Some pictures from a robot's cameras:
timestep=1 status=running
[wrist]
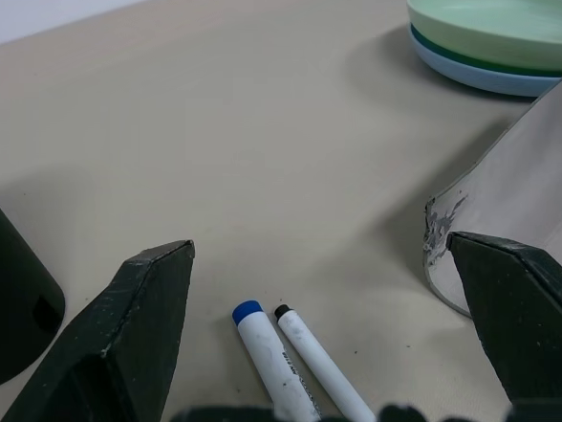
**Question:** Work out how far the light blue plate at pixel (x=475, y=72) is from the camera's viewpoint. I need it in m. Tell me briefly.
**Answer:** 0.258 m, roughly.

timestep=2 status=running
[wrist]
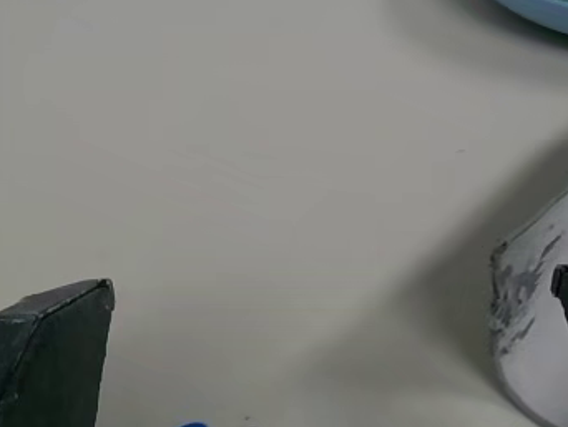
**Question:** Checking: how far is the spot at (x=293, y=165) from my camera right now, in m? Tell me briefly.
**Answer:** About 0.236 m from the camera.

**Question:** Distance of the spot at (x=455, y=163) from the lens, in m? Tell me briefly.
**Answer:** That's 0.233 m.

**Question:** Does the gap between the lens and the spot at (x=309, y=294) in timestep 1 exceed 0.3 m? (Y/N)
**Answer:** N

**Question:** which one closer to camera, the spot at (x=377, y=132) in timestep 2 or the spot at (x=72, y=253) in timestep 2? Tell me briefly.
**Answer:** Should be the spot at (x=72, y=253) in timestep 2.

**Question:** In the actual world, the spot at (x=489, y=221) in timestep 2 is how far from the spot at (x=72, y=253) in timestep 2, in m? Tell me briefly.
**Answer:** They're about 0.133 m apart.

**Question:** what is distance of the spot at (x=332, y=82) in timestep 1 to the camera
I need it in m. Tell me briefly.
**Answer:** Approximately 0.302 m.

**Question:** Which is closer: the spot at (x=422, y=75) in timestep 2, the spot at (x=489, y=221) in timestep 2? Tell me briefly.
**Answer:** the spot at (x=489, y=221) in timestep 2

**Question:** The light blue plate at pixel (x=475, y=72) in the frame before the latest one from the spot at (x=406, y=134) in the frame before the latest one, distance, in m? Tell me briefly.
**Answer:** Roughly 0.071 m.

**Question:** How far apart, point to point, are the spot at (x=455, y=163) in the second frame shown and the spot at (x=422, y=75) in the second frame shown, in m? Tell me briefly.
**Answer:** roughly 0.059 m

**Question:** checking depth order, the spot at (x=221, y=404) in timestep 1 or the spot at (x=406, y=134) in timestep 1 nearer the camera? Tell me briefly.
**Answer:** the spot at (x=221, y=404) in timestep 1

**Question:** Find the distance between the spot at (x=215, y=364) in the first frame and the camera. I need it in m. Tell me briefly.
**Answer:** It's roughly 0.144 m from the lens.

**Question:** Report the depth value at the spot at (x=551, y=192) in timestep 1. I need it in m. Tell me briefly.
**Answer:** About 0.199 m from the camera.

